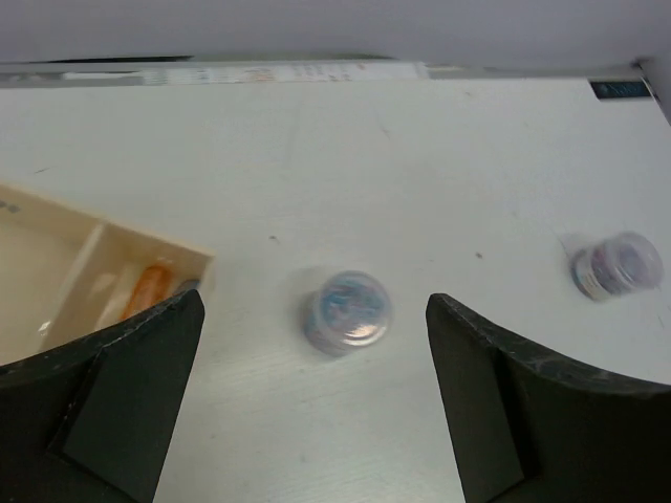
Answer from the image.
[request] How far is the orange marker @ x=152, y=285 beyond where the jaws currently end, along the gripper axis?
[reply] 94 mm
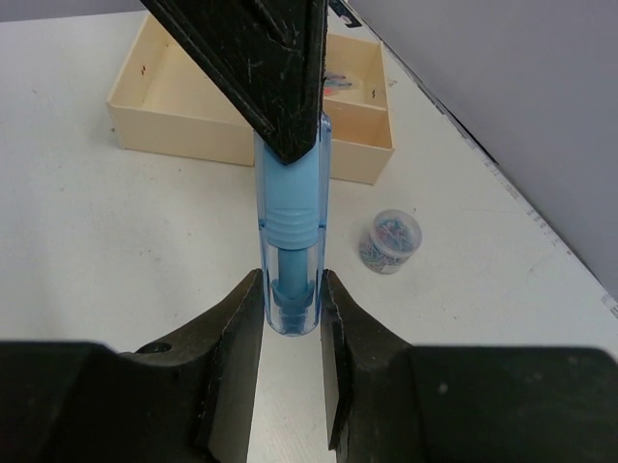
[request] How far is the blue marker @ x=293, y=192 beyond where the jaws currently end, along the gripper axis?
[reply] 14 mm
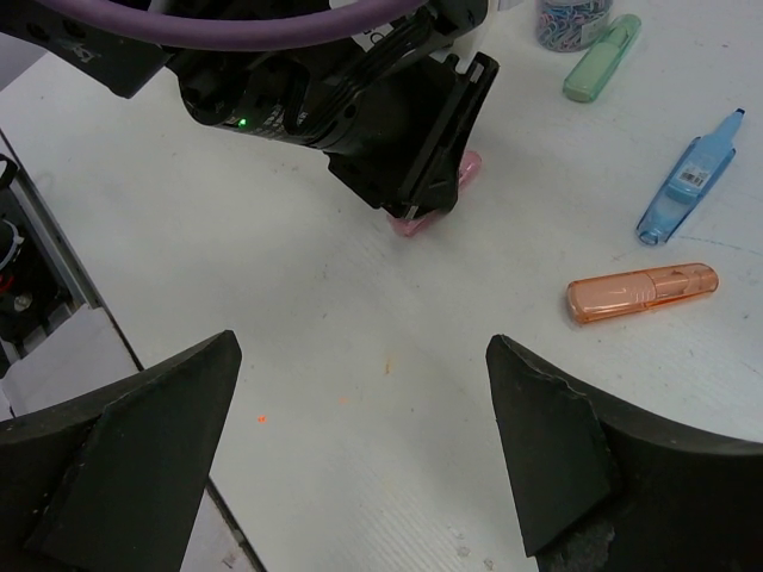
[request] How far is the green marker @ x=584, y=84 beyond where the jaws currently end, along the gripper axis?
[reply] 259 mm
